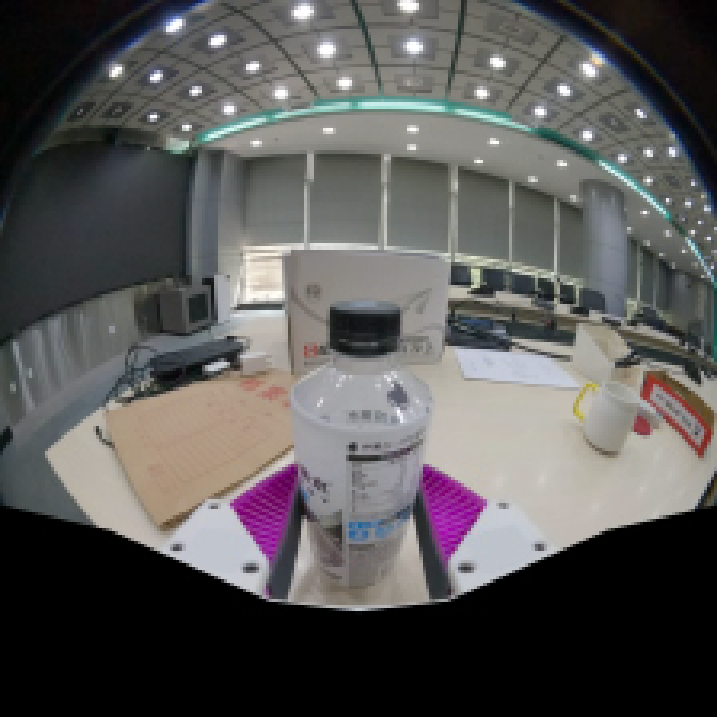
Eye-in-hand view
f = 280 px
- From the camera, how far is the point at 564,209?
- 440 cm
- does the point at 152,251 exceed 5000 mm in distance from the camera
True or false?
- false
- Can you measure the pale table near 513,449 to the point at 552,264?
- 651 cm
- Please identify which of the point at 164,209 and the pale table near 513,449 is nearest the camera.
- the pale table near 513,449
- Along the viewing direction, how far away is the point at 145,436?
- 28 cm
